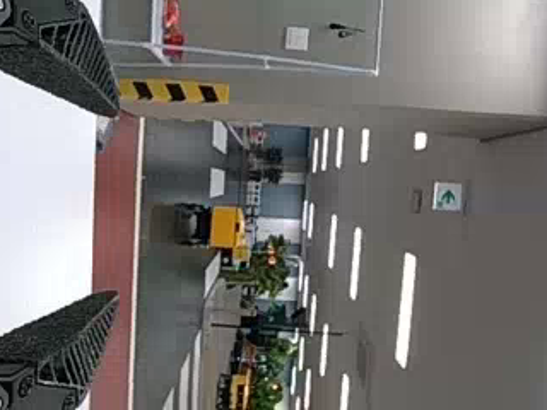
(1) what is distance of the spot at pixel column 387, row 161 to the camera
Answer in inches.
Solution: approximately 208.3 in
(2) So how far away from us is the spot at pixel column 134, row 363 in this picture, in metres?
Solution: approximately 3.235 m
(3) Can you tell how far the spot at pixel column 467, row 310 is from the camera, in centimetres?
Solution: approximately 299.3 cm
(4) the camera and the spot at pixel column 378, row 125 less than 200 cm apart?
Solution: no
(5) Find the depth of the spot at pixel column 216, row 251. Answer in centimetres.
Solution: approximately 817.1 cm
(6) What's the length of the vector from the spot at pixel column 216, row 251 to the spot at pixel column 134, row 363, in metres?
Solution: approximately 4.949 m
